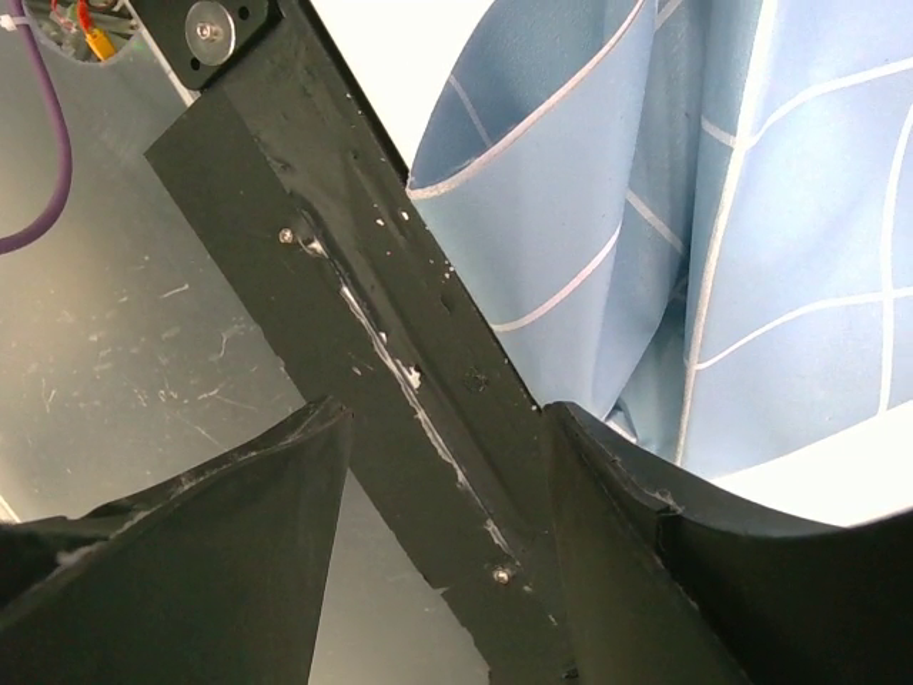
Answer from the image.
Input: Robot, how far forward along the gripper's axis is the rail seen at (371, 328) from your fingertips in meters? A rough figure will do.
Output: 0.13m
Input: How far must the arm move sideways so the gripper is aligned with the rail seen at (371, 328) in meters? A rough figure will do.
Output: 0.04m left
